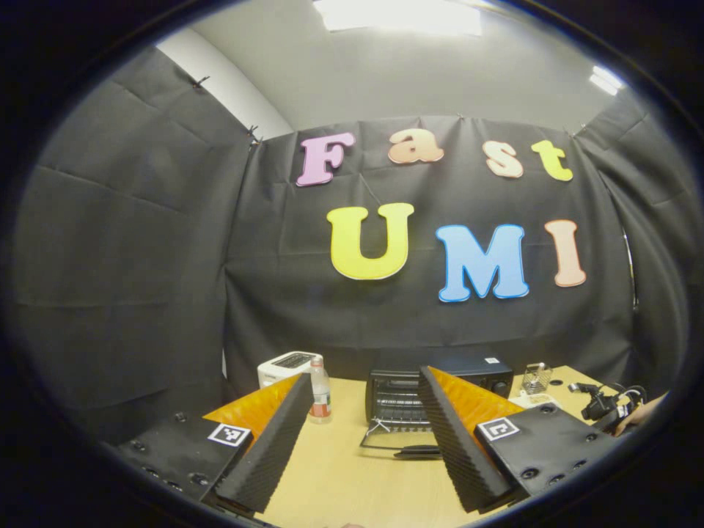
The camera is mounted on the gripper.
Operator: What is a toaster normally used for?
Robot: Toasting bread
Operator: Which sits in front relative to the camera, point (474, 170) or the white toaster at pixel (287, 367)?
Robot: the white toaster at pixel (287, 367)
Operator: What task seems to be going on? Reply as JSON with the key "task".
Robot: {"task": "using a two-fingered gripper at a table with kitchen appliances"}
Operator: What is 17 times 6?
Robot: It's 102
Operator: Depth-wise, which is further back, the small bottle at pixel (320, 392) or point (390, 177)?
Robot: point (390, 177)
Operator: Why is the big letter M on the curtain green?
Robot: It isn't green; the M is blue.
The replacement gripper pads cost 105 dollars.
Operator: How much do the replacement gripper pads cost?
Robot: The replacement gripper pads cost 105 dollars.
